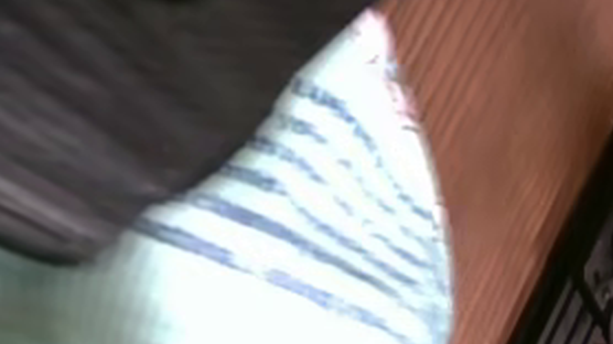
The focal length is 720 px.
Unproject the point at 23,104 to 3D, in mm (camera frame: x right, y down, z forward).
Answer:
(-14, -3, 38)

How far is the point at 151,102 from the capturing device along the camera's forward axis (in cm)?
4.2

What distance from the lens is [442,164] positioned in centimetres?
36.2

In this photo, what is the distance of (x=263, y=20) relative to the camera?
4.5cm

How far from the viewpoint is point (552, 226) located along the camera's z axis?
43.6cm

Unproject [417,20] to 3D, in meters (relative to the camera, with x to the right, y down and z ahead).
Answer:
(0.053, -0.071, 0.345)

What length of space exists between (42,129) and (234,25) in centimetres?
1.2

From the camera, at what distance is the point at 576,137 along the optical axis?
0.451 m

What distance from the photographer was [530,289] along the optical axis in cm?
42.3

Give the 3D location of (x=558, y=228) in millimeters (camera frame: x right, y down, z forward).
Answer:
(160, 35, 442)

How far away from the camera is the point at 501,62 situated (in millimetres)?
391

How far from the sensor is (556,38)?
428 mm

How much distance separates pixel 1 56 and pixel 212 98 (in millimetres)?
12

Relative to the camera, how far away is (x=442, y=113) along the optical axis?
0.360 meters
